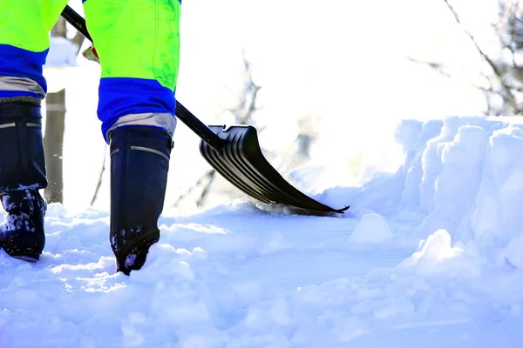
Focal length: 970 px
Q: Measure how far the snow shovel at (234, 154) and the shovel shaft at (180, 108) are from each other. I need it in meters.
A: 0.27 m
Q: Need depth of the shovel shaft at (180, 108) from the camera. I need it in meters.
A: 2.69 m
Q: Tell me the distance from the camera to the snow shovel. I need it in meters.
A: 2.88 m
